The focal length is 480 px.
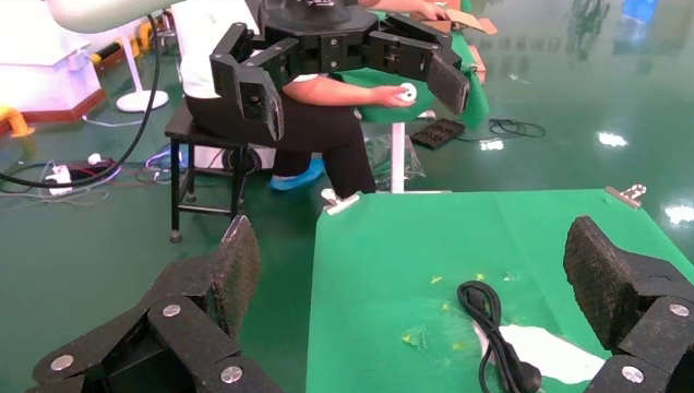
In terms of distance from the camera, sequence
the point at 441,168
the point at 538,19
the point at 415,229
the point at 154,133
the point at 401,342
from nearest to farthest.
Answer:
the point at 401,342 < the point at 415,229 < the point at 441,168 < the point at 154,133 < the point at 538,19

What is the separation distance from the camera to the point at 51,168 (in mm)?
2426

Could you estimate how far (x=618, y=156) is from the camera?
89.53 inches

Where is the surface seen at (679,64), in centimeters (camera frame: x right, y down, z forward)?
(236.5, -93.7, 321.6)

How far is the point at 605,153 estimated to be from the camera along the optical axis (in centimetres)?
230.9

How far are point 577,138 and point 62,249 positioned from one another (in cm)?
245.6

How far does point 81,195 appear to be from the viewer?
226.5cm

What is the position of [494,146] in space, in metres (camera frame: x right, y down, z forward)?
(0.771, -0.258, 2.433)

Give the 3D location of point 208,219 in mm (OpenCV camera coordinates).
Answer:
(-579, 100, 2054)

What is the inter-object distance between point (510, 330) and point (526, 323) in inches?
1.09

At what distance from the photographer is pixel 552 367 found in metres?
0.579

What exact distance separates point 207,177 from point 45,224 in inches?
27.28

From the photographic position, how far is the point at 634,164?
2214 mm

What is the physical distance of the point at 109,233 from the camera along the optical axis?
2015 mm

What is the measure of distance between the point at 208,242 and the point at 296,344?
63.7cm

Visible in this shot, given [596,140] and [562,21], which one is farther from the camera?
[562,21]

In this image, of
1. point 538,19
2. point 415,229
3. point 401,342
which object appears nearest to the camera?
point 401,342

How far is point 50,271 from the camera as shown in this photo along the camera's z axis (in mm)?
1838

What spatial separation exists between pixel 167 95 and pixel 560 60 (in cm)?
274.0

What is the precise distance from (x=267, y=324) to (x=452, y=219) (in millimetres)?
957

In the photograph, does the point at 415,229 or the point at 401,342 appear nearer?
the point at 401,342

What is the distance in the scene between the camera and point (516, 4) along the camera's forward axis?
4527 millimetres

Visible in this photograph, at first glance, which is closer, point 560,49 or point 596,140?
point 596,140
